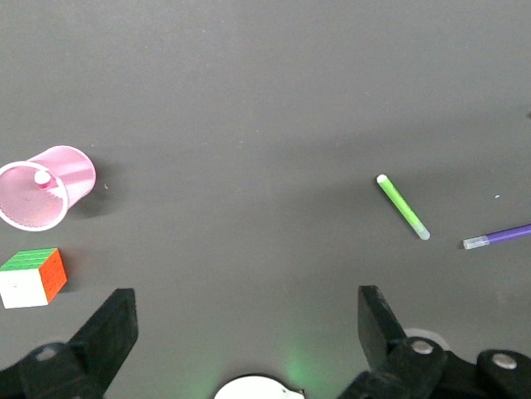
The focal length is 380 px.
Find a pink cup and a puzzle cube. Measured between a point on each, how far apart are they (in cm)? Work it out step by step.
Pink cup: pixel (32, 192), depth ≈ 49.9 cm
Puzzle cube: pixel (32, 276), depth ≈ 52.4 cm
Offset across the image ≈ 12.0 cm
Depth offset = 52.4 − 49.9 = 2.5 cm
Total distance = √(offset across the image² + depth offset²) = √(12.0² + 2.5²) = 12.3 cm
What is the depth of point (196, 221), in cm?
57.5
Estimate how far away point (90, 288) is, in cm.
60.0
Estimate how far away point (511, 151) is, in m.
0.564
